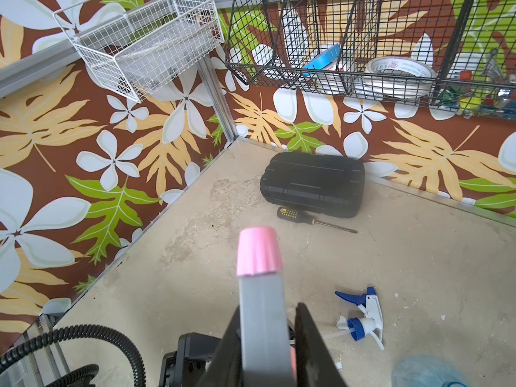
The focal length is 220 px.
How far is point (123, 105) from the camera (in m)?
0.547
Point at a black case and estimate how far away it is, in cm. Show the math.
Location: (314, 183)
Edges: (264, 171), (362, 191)
Apparent size = √((362 - 264)² + (191 - 171)²) = 100 px
Real size ≈ 24.2 cm
Depth = focal length · real size / apparent size = 220 · 24.2 / 100 = 53.2 cm
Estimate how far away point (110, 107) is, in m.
0.526
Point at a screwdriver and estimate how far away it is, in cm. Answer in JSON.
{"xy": [295, 215], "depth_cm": 52.8}
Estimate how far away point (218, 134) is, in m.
0.828
